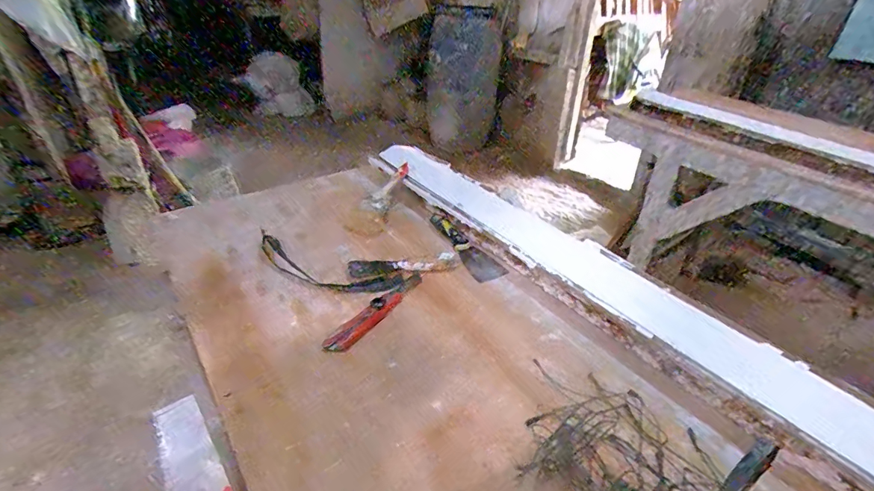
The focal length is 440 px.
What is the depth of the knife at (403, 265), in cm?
71.1
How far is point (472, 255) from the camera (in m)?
0.747
